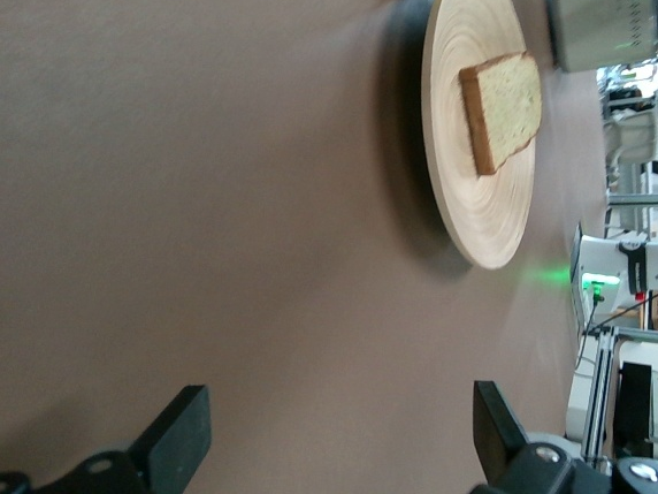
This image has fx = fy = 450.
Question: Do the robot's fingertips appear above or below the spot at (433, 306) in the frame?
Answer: below

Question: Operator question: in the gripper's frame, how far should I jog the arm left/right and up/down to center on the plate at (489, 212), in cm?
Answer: 14 centimeters right, 4 centimeters up

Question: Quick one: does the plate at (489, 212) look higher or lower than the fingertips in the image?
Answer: higher

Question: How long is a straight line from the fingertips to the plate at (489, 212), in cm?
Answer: 37 centimeters

